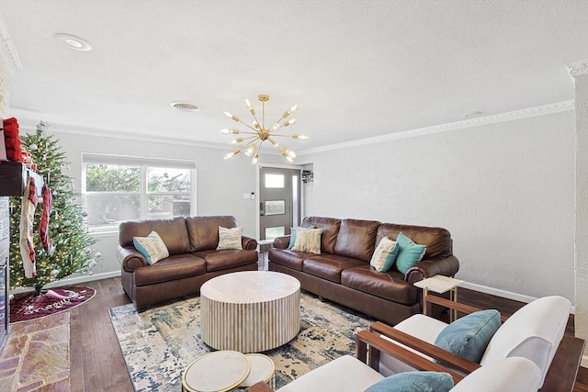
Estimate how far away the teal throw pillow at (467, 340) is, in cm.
138.8
